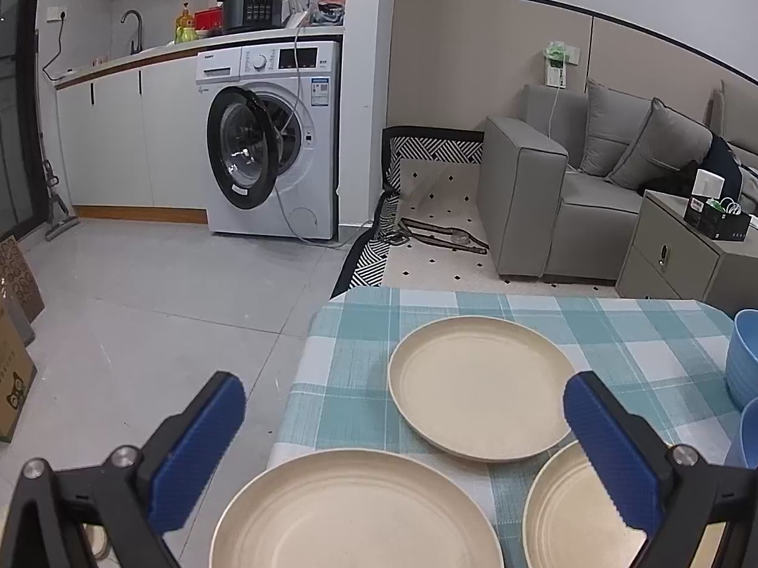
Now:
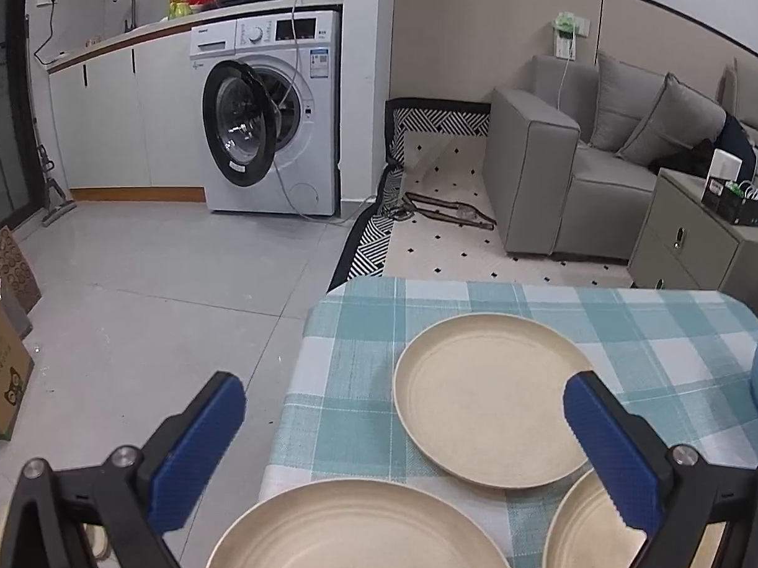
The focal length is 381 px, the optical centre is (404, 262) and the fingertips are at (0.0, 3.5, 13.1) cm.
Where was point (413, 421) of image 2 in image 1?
[407, 405]
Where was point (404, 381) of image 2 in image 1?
[397, 372]
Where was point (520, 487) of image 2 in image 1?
[503, 459]
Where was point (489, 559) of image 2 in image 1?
[475, 524]
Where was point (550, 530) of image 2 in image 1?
[529, 497]
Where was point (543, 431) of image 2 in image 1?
[524, 413]
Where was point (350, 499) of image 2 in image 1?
[349, 468]
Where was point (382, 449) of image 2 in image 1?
[378, 429]
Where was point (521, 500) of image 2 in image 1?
[503, 473]
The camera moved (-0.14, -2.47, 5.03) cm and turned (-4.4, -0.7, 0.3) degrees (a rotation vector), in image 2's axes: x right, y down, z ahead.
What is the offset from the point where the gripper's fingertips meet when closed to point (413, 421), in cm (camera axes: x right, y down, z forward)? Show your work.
Match in image 1: (407, 405)
Lens distortion: small
With the camera's turn undone = (407, 405) rotated by (4.4, 0.7, -0.3) degrees = (412, 372)
Parallax in y = 372 - 421 = -49 px
Pixels from centre = 372 - 262 = 110 px
Depth = (focal length * move down - pixels from centre * move ahead) / parallax = (381 * (-2.47) - 110 * 5.03) / (-49) = (-941.07 - 553.3) / (-49) = -1494.37 / (-49) = 30.5 cm
Right of the camera ~ 0.8 cm
Down from the camera ~ 13.5 cm
Offset = (right, down, depth) - fingertips = (0.8, 13.5, 30.5) - (0.0, 3.5, 13.1) = (0.8, 10.0, 17.4) cm
Between the fingers? no
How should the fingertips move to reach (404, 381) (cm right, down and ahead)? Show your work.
Match in image 1: (397, 372)
Lens distortion: small
With the camera's turn undone = (397, 372) rotated by (4.4, 0.7, -0.3) degrees = (402, 341)
Parallax in y = 341 - 381 = -40 px
Pixels from centre = 341 - 262 = 79 px
Depth = (focal length * move down - pixels from centre * move ahead) / parallax = (381 * (-2.47) - 79 * 5.03) / (-40) = (-941.07 - 397.37) / (-40) = -1338.44 / (-40) = 33.5 cm
Right of the camera ~ 0.0 cm
Down from the camera ~ 10.8 cm
Offset = (right, down, depth) - fingertips = (0.0, 10.8, 33.5) - (0.0, 3.5, 13.1) = (0.0, 7.3, 20.4) cm
Between the fingers? no
